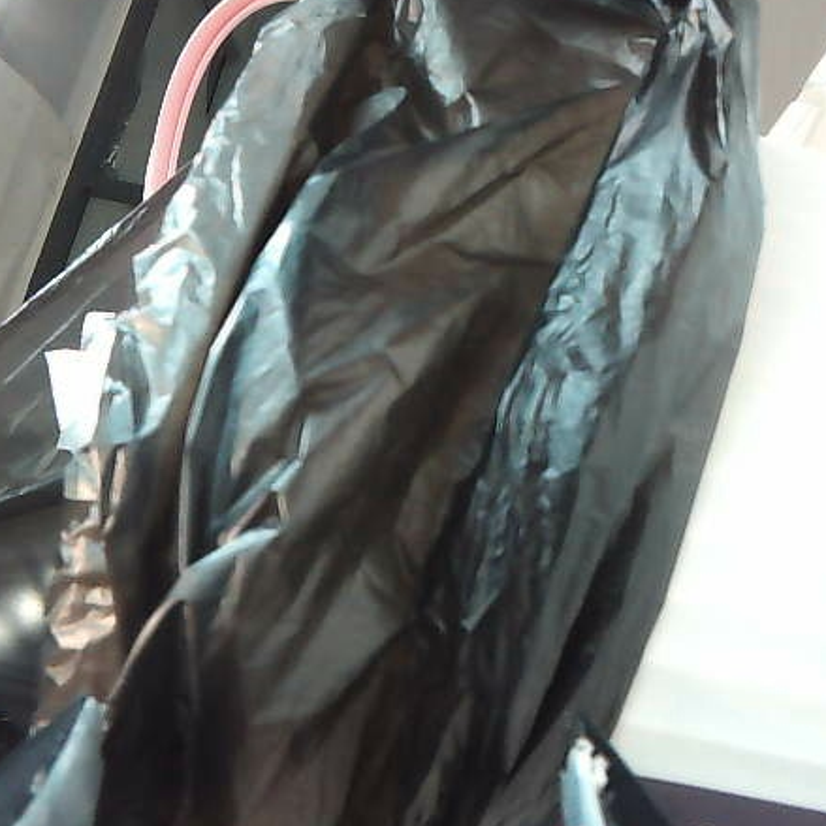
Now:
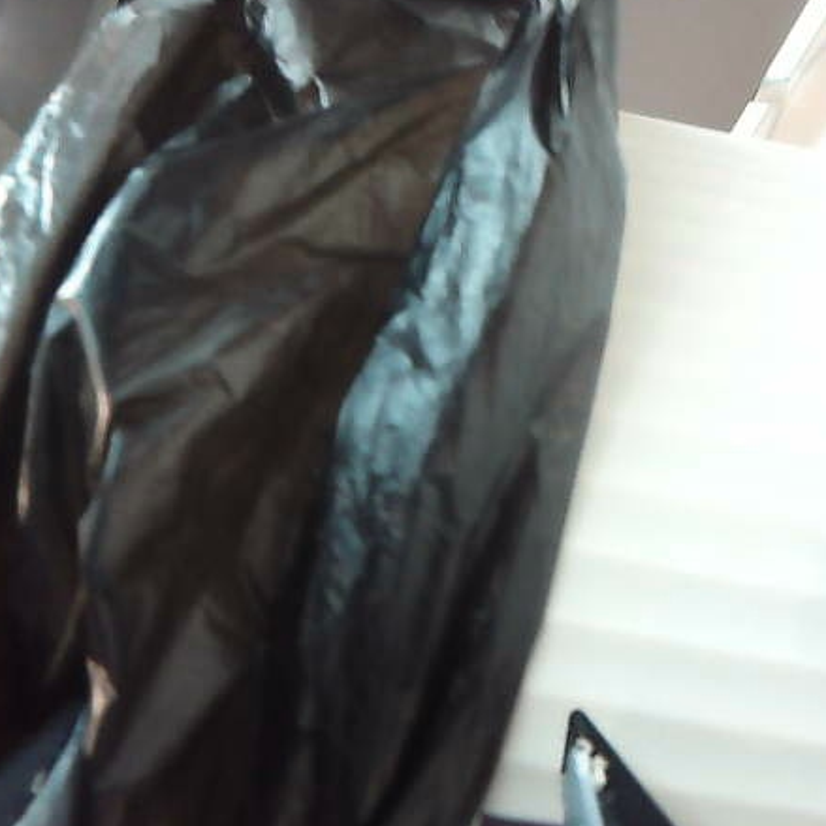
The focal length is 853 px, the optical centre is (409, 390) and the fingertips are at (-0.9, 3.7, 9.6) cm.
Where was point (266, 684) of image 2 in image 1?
[417, 642]
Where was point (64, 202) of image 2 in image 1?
[254, 203]
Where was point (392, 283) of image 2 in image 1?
[542, 287]
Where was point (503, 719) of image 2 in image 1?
[624, 686]
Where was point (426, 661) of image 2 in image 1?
[566, 630]
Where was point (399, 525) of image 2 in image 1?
[556, 509]
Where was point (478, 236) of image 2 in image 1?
[638, 250]
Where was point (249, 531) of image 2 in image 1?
[404, 506]
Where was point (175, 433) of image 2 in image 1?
[358, 414]
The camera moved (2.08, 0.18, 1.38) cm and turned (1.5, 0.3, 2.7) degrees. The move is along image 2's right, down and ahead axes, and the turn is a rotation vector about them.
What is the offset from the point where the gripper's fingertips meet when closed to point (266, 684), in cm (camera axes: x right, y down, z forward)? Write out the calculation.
Same point in image 1: (417, 642)
Lens distortion: small
Without the rotation = (417, 642) rotated by (-1.5, -0.3, -2.7) degrees = (425, 666)
Disparity in x = 425 - 266 = 159 px
Pixels from centre = 425 - 409 = 16 px
Depth = (focal length * move right - pixels from centre * move ahead) / disparity = (853 * 2.08 - 16 * 1.38) / 159 = (1774.24 - 22.08) / 159 = 1752.16 / 159 = 11.0 cm
Right of the camera = (x - centre x) * depth / focal length = (266 - 409) * 11.0 / 853 = -1.8 cm
Down from the camera = (y - centre y) * depth / focal length = (684 - 390) * 11.0 / 853 = 3.8 cm
Offset = (right, down, depth) - fingertips = (-1.8, 3.8, 11.0) - (-0.9, 3.7, 9.6) = (-0.9, 0.1, 1.4) cm
Between the fingers? maybe
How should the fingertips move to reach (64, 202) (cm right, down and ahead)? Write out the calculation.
Same point in image 1: (254, 203)
Lens distortion: small
Without the rotation = (254, 203) rotated by (-1.5, -0.3, -2.7) degrees = (242, 234)
Disparity in x = 242 - 64 = 178 px
Pixels from centre = 242 - 409 = -167 px
Depth = (focal length * move right - pixels from centre * move ahead) / disparity = (853 * 2.08 - (-167) * 1.38) / 178 = (1774.24 - (-230.46)) / 178 = 2004.7 / 178 = 11.3 cm
Right of the camera = (x - centre x) * depth / focal length = (64 - 409) * 11.3 / 853 = -4.6 cm
Down from the camera = (y - centre y) * depth / focal length = (202 - 390) * 11.3 / 853 = -2.5 cm
Offset = (right, down, depth) - fingertips = (-4.6, -2.5, 11.3) - (-0.9, 3.7, 9.6) = (-3.7, -6.2, 1.7) cm
Between the fingers? no
